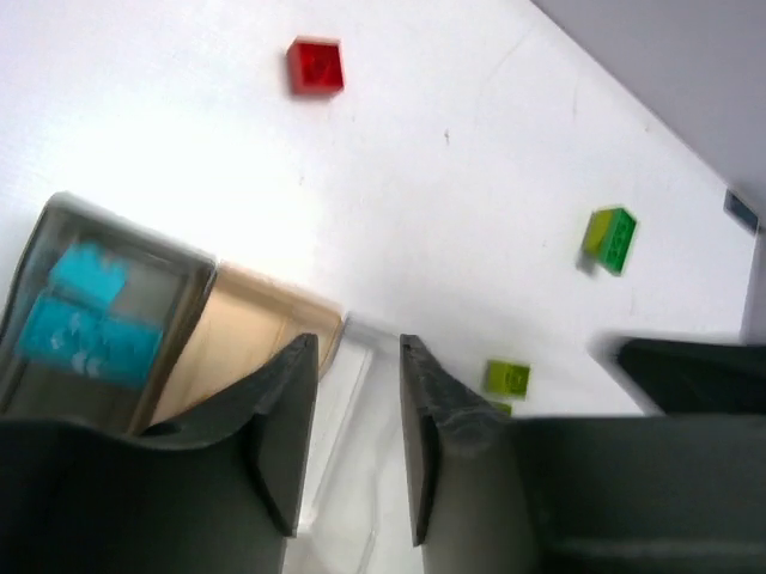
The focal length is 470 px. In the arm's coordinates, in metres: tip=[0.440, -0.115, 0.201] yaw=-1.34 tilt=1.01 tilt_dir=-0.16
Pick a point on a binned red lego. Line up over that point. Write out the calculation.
Binned red lego: pixel (315, 66)
Spot straight below the gripper: (220, 320)
Gap right in the picture ≈ 0.055 m
Gap up in the picture ≈ 0.172 m
Picture right, in the arm's axes = (cos(yaw), sin(yaw)) = (cos(-1.34), sin(-1.34)) = (0.229, -0.973)
Picture up, in the arm's axes = (-sin(yaw), cos(yaw)) = (0.973, 0.229)
Move = gap right × picture right + gap up × picture up = 0.055 × (0.229, -0.973) + 0.172 × (0.973, 0.229) = (0.180, -0.014) m
Target = tip + move = (0.440, -0.115) + (0.180, -0.014) = (0.620, -0.129) m
Length of the move = √(0.180² + (-0.014)²) = 0.181 m
Lined up already (within 0.02 m)? 0.181 ≥ 0.02, so no
